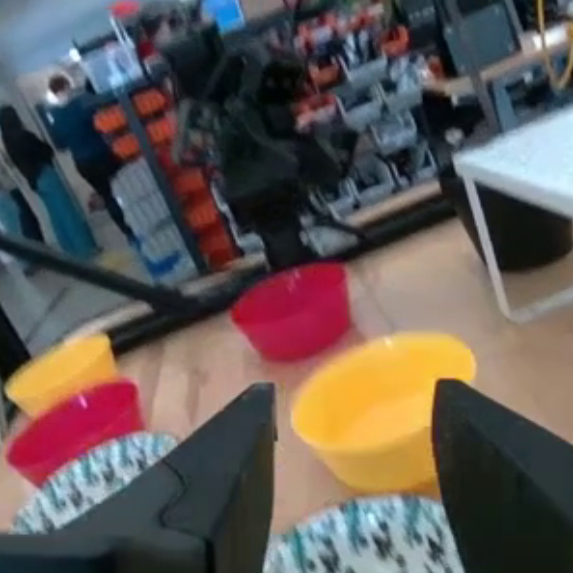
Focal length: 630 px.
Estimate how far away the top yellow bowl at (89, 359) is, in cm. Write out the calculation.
Actual span: about 11.5 cm
Edges: (10, 398), (111, 349)
Span in the image = sqrt((111 - 10)^2 + (398 - 349)^2) = 112 px
Depth = focal length * actual span / span in the image = 630 * 11.5 / 112 = 64.7 cm
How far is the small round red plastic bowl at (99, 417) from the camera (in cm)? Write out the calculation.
Actual span: about 11.2 cm
Edges: (12, 464), (138, 397)
Span in the image = sqrt((138 - 12)^2 + (464 - 397)^2) = 143 px
Depth = focal length * actual span / span in the image = 630 * 11.2 / 143 = 49.3 cm
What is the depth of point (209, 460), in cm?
7.4
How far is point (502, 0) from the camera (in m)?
2.356
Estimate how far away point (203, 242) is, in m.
2.946
